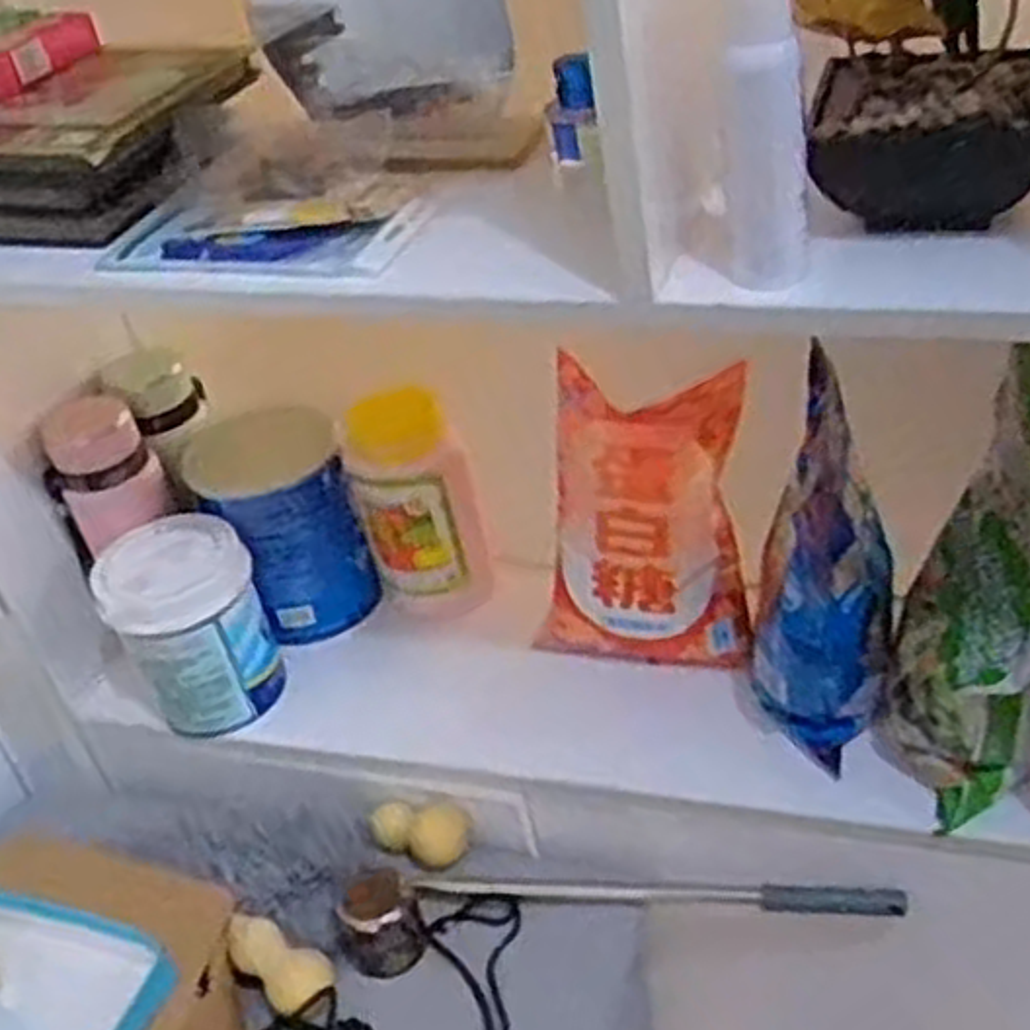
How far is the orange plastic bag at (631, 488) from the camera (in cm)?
101.1
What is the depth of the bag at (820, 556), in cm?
95.2
